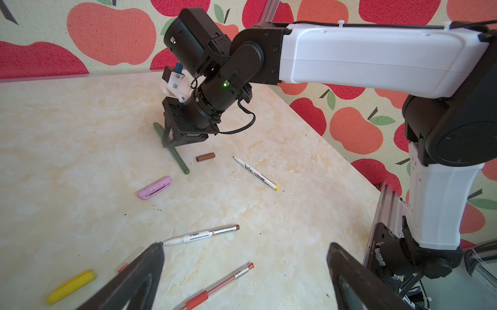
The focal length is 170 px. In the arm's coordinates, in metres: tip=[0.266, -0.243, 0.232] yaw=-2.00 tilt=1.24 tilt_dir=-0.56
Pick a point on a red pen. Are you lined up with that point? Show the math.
Red pen: pixel (223, 281)
Where the gripper would land, going straight down: (189, 297)
Offset right in the picture ≈ 0.048 m
Offset up in the picture ≈ 0.018 m
Picture right, in the arm's axes = (cos(yaw), sin(yaw)) = (cos(-2.00), sin(-2.00)) = (-0.416, -0.909)
Picture up, in the arm's axes = (-sin(yaw), cos(yaw)) = (0.909, -0.416)
Move = offset right × picture right + offset up × picture up = 0.048 × (-0.416, -0.909) + 0.018 × (0.909, -0.416) = (-0.004, -0.051) m
Target = tip + move = (0.266, -0.243) + (-0.004, -0.051) = (0.262, -0.294) m
Length of the move = √((-0.004)² + (-0.051)²) = 0.051 m
Lined up (within 0.02 m)? 0.051 ≥ 0.02, so no
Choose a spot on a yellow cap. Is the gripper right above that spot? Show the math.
Yellow cap: pixel (71, 287)
Where the gripper would land, going straight down: (189, 297)
Offset right in the picture ≈ -0.139 m
Offset up in the picture ≈ 0.006 m
Picture right, in the arm's axes = (cos(yaw), sin(yaw)) = (cos(-2.00), sin(-2.00)) = (-0.416, -0.909)
Picture up, in the arm's axes = (-sin(yaw), cos(yaw)) = (0.909, -0.416)
Move = offset right × picture right + offset up × picture up = -0.139 × (-0.416, -0.909) + 0.006 × (0.909, -0.416) = (0.063, 0.124) m
Target = tip + move = (0.266, -0.243) + (0.063, 0.124) = (0.329, -0.119) m
Length of the move = √(0.063² + 0.124²) = 0.139 m
Lined up (within 0.02 m)? 0.139 ≥ 0.02, so no
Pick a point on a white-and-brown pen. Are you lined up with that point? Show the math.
White-and-brown pen: pixel (201, 235)
Where the gripper would land, going straight down: (189, 297)
Offset right in the picture ≈ 0.004 m
Offset up in the picture ≈ 0.076 m
Picture right, in the arm's axes = (cos(yaw), sin(yaw)) = (cos(-2.00), sin(-2.00)) = (-0.416, -0.909)
Picture up, in the arm's axes = (-sin(yaw), cos(yaw)) = (0.909, -0.416)
Move = offset right × picture right + offset up × picture up = 0.004 × (-0.416, -0.909) + 0.076 × (0.909, -0.416) = (0.067, -0.035) m
Target = tip + move = (0.266, -0.243) + (0.067, -0.035) = (0.333, -0.278) m
Length of the move = √(0.067² + (-0.035)²) = 0.076 m
Lined up (within 0.02 m)? 0.076 ≥ 0.02, so no
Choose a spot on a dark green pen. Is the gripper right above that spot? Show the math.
Dark green pen: pixel (178, 158)
Where the gripper would land, going straight down: (189, 297)
Offset right in the picture ≈ -0.066 m
Offset up in the picture ≈ 0.212 m
Picture right, in the arm's axes = (cos(yaw), sin(yaw)) = (cos(-2.00), sin(-2.00)) = (-0.416, -0.909)
Picture up, in the arm's axes = (-sin(yaw), cos(yaw)) = (0.909, -0.416)
Move = offset right × picture right + offset up × picture up = -0.066 × (-0.416, -0.909) + 0.212 × (0.909, -0.416) = (0.220, -0.028) m
Target = tip + move = (0.266, -0.243) + (0.220, -0.028) = (0.486, -0.271) m
Length of the move = √(0.220² + (-0.028)²) = 0.222 m
Lined up (within 0.02 m)? 0.222 ≥ 0.02, so no
